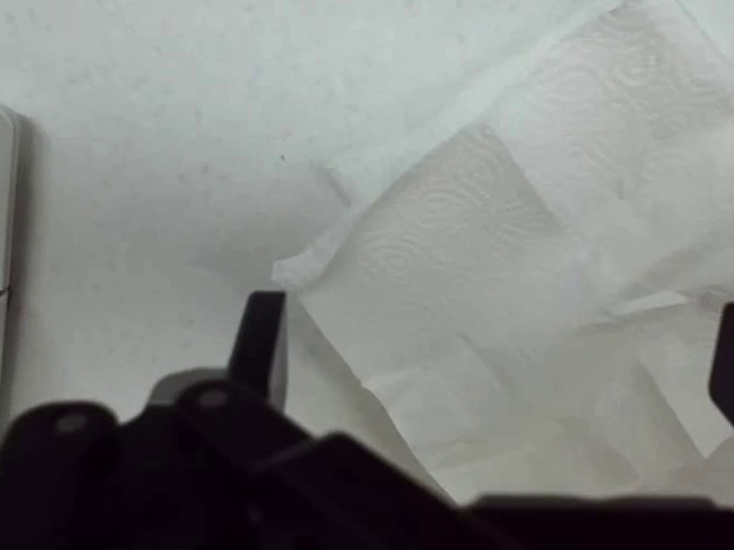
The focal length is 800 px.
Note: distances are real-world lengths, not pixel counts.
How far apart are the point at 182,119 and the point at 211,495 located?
283mm

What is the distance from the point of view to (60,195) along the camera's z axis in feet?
1.323

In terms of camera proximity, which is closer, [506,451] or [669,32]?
[669,32]

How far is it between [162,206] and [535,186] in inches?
7.17

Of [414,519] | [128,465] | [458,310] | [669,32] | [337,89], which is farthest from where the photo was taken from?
[458,310]

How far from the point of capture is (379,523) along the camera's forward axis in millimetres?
85

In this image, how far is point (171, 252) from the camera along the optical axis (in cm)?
40.7

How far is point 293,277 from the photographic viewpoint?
39.9 centimetres

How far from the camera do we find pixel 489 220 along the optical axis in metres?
0.365

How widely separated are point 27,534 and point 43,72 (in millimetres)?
333

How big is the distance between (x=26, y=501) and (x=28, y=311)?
0.381 meters

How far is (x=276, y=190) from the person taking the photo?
0.380 metres

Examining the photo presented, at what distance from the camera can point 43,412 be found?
0.108 metres

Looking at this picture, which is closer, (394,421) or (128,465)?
(128,465)

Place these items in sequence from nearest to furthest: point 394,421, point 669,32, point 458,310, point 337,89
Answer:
point 669,32
point 337,89
point 458,310
point 394,421

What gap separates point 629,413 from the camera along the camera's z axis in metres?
0.389

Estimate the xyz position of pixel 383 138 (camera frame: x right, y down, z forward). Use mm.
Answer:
(8, -62, 358)

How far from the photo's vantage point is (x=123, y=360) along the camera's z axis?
44.5 cm

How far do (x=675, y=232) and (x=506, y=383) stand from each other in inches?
4.43

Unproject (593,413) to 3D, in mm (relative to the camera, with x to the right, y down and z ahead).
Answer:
(110, 67, 394)

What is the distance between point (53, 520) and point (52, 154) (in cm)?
33.8

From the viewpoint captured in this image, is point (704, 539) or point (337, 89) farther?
point (337, 89)

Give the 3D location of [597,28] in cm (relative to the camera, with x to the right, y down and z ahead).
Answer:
(9.2, -9.9, 31.6)
